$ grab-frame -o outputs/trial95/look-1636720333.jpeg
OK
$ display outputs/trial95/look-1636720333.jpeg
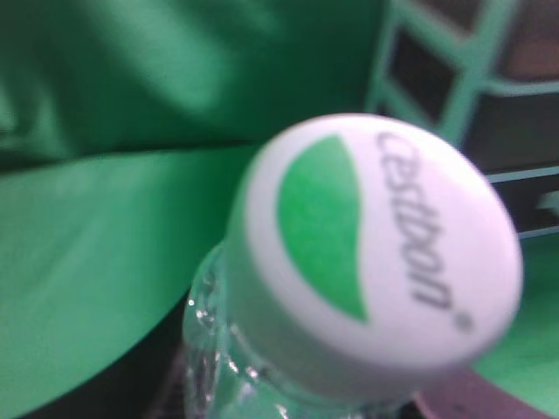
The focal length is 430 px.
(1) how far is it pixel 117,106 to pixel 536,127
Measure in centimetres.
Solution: 45.9 centimeters
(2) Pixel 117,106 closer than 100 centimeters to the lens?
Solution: Yes
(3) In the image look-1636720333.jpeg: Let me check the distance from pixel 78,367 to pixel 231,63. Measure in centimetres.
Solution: 36.4 centimeters
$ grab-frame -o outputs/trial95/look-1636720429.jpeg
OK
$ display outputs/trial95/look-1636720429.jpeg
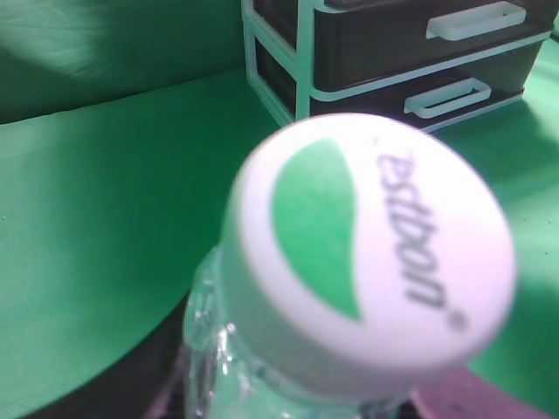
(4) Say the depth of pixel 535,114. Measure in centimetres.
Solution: 57.1 centimeters
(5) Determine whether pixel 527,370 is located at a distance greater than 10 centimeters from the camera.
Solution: Yes
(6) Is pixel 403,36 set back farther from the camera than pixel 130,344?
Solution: Yes
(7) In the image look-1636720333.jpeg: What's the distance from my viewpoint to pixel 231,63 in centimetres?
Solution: 52.6 centimeters
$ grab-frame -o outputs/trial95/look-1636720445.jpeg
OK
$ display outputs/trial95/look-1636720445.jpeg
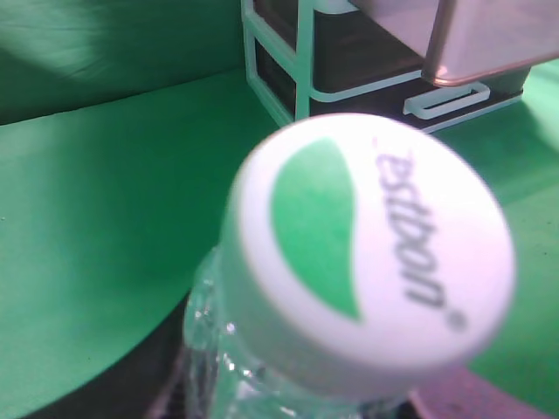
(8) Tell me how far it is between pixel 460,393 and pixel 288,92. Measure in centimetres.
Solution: 47.0 centimeters
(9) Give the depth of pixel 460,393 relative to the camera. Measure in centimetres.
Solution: 6.8 centimeters
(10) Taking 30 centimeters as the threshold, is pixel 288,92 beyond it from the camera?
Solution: Yes
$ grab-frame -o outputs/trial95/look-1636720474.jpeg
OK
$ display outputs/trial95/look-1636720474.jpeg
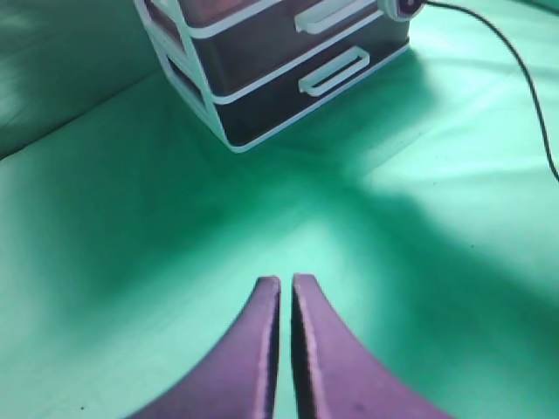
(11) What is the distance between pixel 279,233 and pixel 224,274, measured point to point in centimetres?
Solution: 8.2 centimeters
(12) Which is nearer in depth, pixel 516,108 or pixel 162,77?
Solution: Pixel 516,108
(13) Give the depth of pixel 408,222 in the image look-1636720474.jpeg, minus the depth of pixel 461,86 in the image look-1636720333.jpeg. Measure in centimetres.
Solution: 12.5 centimeters
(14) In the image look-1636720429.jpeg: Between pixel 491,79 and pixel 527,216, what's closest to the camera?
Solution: Pixel 527,216
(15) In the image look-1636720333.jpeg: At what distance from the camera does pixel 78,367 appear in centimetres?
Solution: 36.8 centimeters
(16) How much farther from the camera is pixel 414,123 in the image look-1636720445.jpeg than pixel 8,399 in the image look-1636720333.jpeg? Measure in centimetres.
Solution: 18.2 centimeters
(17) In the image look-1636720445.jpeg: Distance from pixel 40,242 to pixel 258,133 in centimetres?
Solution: 28.1 centimeters
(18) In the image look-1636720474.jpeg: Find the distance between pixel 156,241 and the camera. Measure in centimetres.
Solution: 53.6 centimeters
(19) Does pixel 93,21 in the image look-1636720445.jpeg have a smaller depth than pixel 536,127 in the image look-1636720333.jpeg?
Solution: No
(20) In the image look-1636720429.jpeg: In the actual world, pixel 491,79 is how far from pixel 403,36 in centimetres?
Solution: 17.3 centimeters
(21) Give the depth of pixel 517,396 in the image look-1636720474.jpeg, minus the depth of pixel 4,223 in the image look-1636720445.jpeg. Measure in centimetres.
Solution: -7.4 centimeters
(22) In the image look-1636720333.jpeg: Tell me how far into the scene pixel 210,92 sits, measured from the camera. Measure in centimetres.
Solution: 54.4 centimeters
